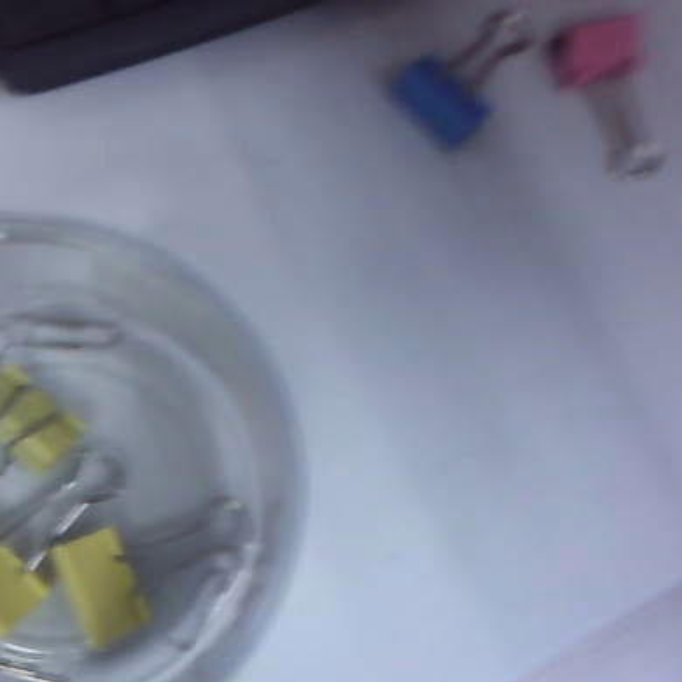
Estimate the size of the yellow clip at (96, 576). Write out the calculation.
Actual span: about 2.6 cm
Edge pixels: (81, 538), (121, 636)
Apparent span = sqrt((121 - 81)^2 + (636 - 538)^2) = 106 px
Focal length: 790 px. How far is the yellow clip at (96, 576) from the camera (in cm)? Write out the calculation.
Distance = focal length * actual span / apparent span = 790 * 2.6 / 106 = 19.4 cm
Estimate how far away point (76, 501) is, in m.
0.201
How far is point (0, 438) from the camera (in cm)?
19.9
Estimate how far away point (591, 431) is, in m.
0.226
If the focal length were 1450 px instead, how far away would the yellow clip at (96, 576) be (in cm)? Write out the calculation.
Distance = focal length * actual span / apparent span = 1450 * 2.6 / 106 = 35.6 cm
